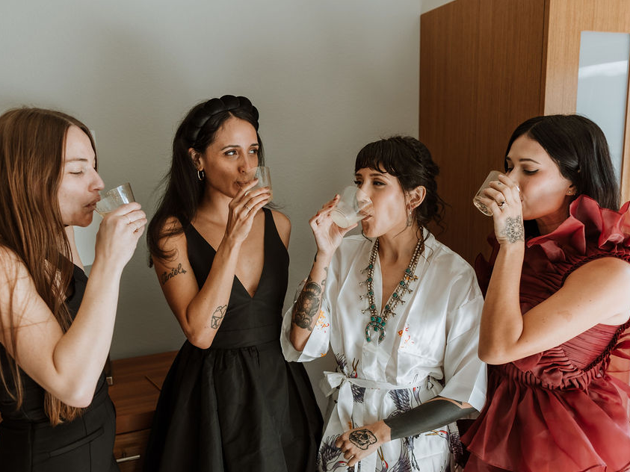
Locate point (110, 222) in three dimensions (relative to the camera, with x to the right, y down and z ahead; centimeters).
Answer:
(-40, -3, 110)

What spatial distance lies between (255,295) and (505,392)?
718 mm

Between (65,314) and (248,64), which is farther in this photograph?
(248,64)

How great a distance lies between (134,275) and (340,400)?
3.09 feet

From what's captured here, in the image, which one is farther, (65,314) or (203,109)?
(203,109)

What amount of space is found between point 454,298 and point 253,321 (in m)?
0.56

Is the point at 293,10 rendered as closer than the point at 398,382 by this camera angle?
No

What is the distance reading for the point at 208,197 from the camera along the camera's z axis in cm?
164

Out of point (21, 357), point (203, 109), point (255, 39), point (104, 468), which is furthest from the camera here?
point (255, 39)

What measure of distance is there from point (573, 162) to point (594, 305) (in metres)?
0.36

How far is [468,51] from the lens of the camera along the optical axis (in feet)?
6.56

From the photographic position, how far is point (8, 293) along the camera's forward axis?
1.04 m

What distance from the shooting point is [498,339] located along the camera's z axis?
50.8 inches

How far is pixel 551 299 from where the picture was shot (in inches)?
50.8

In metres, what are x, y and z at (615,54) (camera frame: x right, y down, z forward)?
(0.92, -0.56, 1.75)

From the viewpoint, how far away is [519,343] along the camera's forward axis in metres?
1.28

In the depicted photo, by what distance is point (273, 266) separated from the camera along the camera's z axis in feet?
5.41

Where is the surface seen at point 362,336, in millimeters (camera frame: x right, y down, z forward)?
(131, 281, 1568)

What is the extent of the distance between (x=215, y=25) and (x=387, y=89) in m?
0.74

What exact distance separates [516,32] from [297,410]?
135cm

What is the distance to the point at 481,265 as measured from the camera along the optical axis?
5.49 ft

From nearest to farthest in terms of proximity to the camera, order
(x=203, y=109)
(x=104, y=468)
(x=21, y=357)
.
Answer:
(x=21, y=357), (x=104, y=468), (x=203, y=109)

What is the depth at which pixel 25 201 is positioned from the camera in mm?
1109
